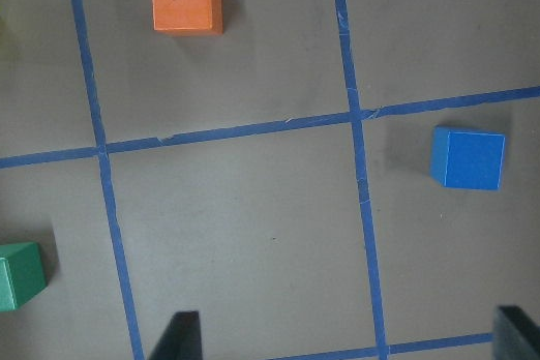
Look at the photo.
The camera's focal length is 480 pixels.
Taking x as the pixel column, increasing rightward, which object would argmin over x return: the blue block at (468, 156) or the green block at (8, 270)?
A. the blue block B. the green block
B. the green block
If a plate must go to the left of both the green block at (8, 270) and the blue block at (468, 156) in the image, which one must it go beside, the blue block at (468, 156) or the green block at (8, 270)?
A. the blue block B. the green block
B. the green block
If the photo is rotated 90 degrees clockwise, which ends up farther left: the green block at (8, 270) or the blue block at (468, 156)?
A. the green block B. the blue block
A. the green block
